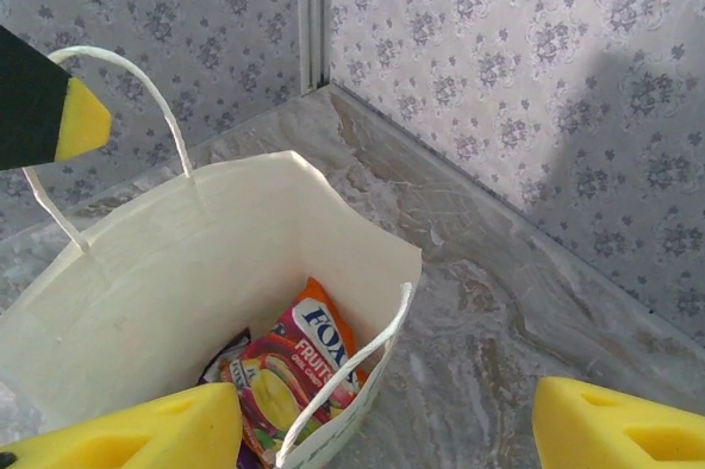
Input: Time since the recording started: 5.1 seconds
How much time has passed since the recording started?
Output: 5.1 seconds have passed since the recording started.
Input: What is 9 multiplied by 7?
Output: Sixty-three
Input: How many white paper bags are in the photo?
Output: One bag
Input: What's the distance from the claw tips to the red fruit-candy snack packet near 299,357? Spell it out.
Output: three hundred seventeen millimetres
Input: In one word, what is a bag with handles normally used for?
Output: Carrying
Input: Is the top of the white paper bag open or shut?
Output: The top of the paper bag is open.
